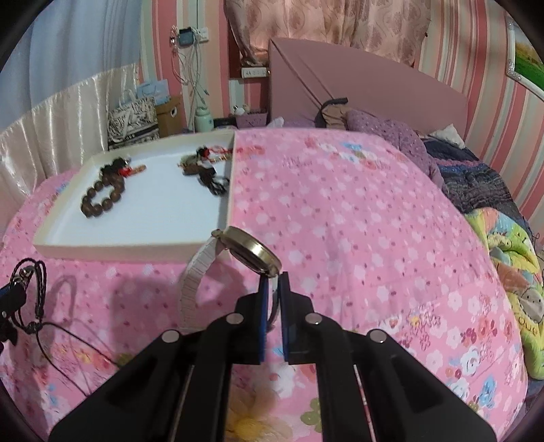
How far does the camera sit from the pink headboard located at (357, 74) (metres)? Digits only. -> 1.041
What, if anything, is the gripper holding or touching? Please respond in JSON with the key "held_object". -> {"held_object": "a curved band, white on one side and brown on the other"}
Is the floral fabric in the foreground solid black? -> No, it is pink.
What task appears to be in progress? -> Sorting accessories into a white tray
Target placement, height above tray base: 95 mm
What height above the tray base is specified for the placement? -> The specified height above the tray base is 95 mm.
